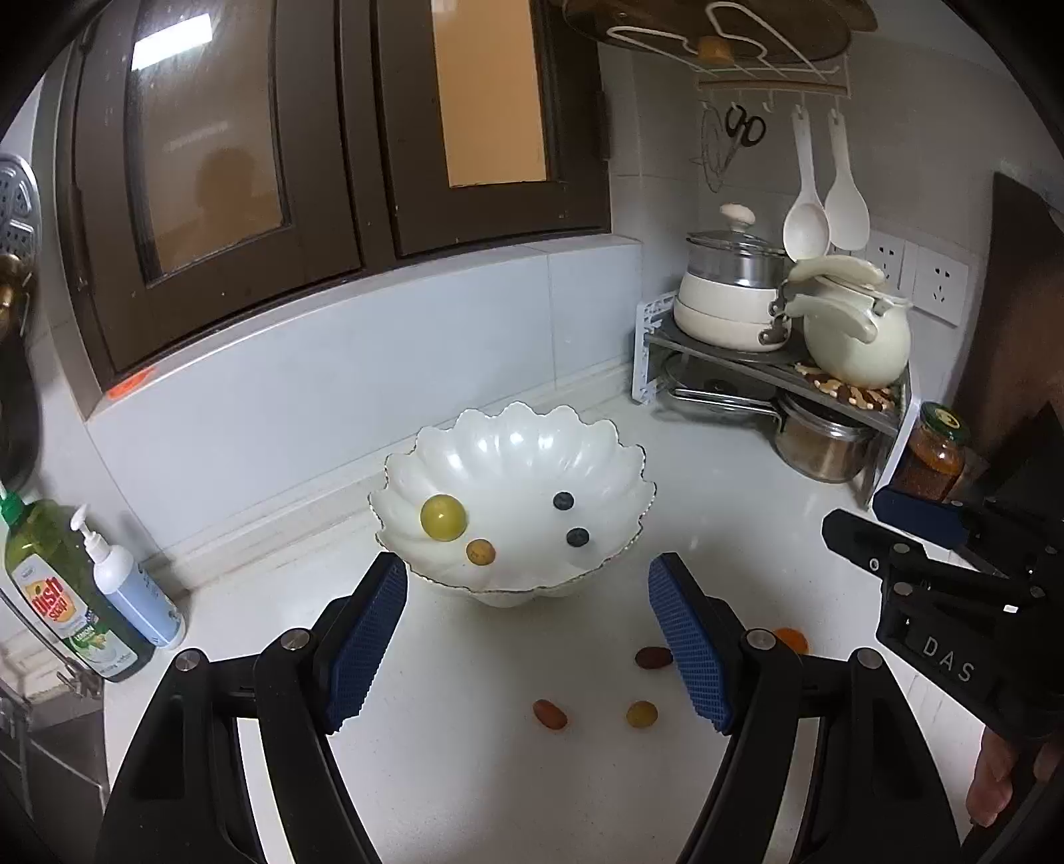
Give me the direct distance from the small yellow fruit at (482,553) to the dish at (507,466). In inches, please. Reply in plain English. distance from the small yellow fruit at (482,553) to the dish at (507,466) is roughly 5.8 inches
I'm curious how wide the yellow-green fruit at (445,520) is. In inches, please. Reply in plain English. For the yellow-green fruit at (445,520), the width is 1.9 inches.
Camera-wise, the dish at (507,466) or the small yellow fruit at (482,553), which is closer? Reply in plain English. Of the small yellow fruit at (482,553) and the dish at (507,466), the one nearer the lens is the small yellow fruit.
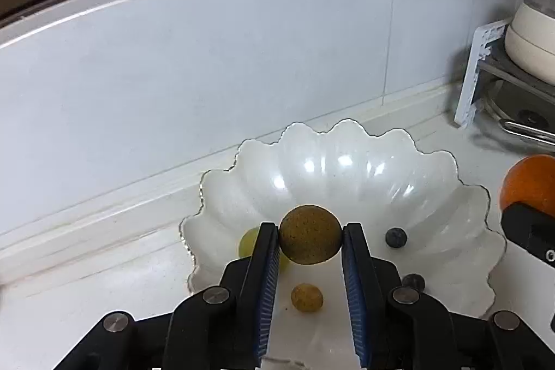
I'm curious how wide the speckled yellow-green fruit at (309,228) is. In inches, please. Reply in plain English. For the speckled yellow-green fruit at (309,228), the width is 0.9 inches.
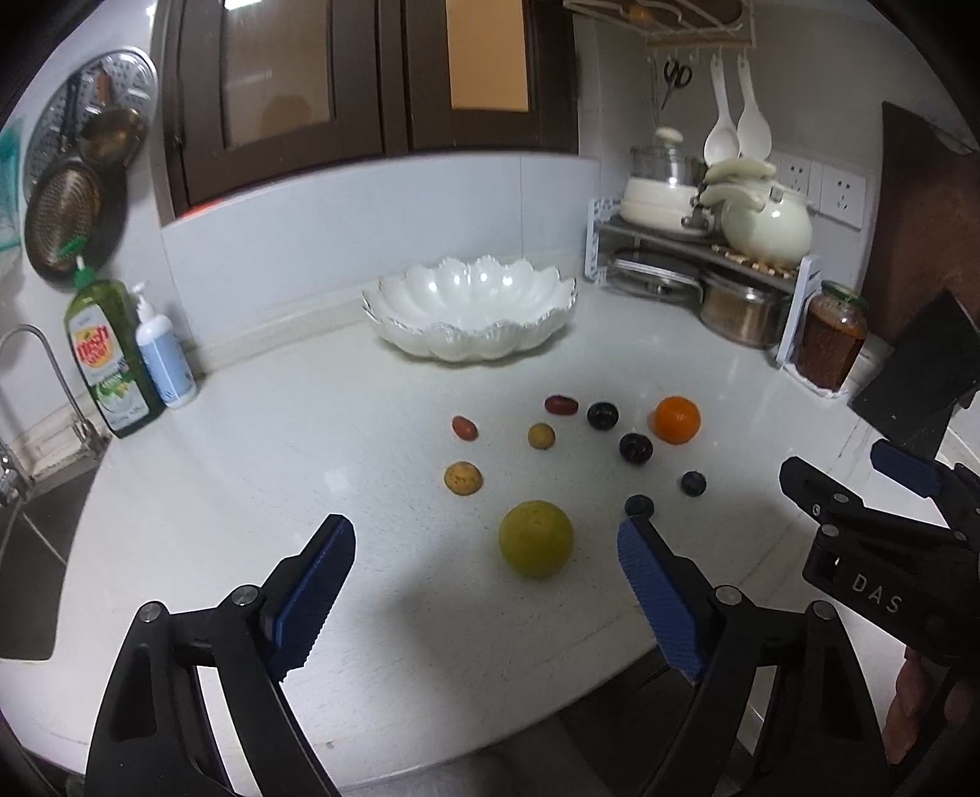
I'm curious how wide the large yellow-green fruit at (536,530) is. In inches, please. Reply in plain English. For the large yellow-green fruit at (536,530), the width is 1.8 inches.
